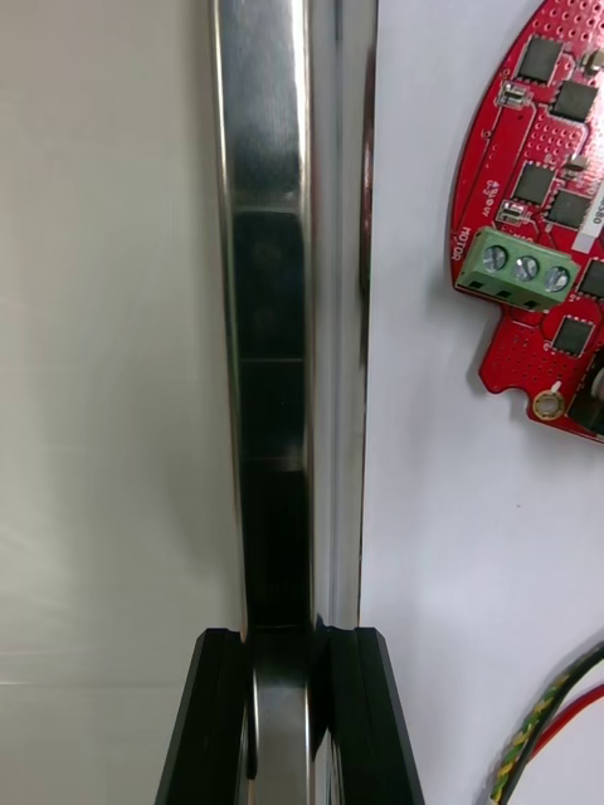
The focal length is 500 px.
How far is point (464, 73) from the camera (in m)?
0.086
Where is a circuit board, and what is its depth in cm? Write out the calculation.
Position in the image: (541, 227)
Edges: (526, 24), (526, 395)
Size in the image = 395 - 24 = 371 px
True size: about 6.6 cm
Depth = focal length * true size / size in the image = 500 * 6.6 / 371 = 8.9 cm
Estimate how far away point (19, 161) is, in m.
0.088
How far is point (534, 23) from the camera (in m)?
0.083
